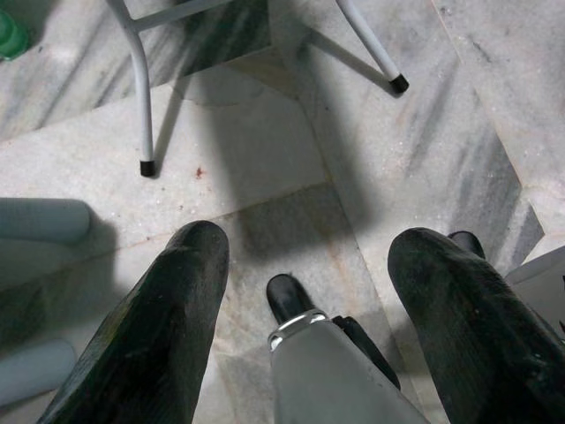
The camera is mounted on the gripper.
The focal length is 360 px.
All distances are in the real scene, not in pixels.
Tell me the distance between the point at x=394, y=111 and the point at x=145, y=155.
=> approximately 0.470 m
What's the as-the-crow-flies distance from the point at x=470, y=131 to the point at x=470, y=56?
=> approximately 0.146 m
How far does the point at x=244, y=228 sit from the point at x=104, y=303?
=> approximately 0.300 m
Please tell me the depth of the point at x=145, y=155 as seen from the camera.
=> approximately 0.654 m
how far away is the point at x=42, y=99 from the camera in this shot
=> approximately 0.730 m
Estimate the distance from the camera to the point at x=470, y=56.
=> approximately 0.678 m
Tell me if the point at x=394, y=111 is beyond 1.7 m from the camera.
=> no
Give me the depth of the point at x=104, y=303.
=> approximately 0.670 m
